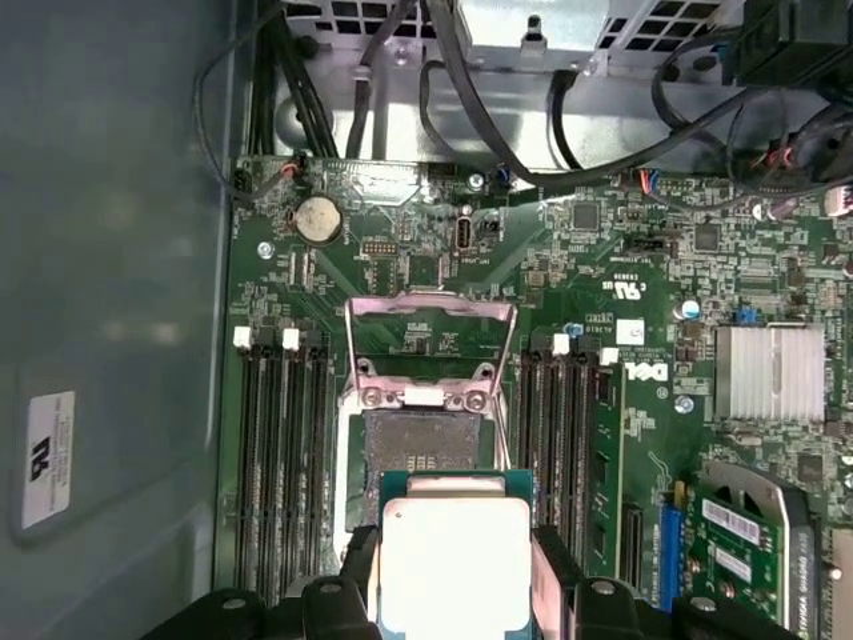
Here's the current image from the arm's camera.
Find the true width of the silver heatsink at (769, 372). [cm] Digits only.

4.6

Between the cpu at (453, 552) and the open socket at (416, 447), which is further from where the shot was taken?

open socket

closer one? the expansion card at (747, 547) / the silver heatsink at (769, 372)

expansion card

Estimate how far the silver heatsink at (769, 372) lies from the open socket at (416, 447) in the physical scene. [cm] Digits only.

16.2

